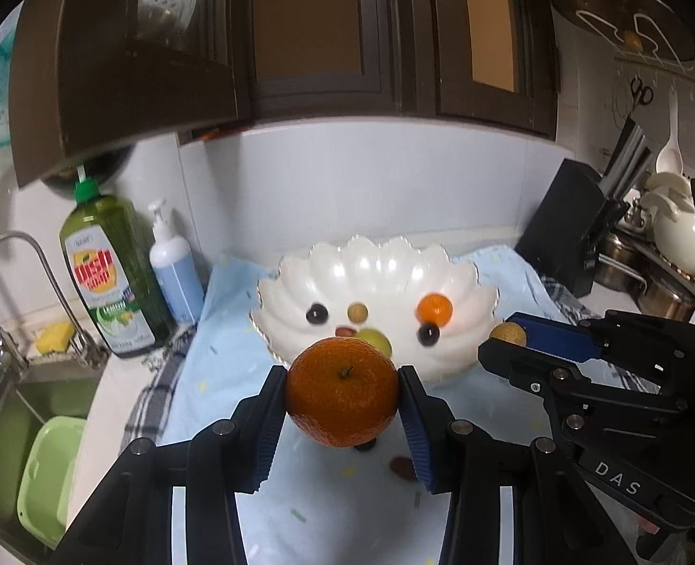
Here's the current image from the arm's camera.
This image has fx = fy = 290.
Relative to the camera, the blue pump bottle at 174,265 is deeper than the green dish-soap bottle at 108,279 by 6.3cm.
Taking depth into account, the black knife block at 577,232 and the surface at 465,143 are 23.4cm apart.
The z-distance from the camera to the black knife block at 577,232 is 35.8cm.
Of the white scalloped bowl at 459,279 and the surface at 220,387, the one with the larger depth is the white scalloped bowl at 459,279.
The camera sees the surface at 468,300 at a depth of 34.8cm.
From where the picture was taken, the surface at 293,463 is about 21.6cm away.
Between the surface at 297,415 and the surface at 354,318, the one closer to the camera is the surface at 297,415.
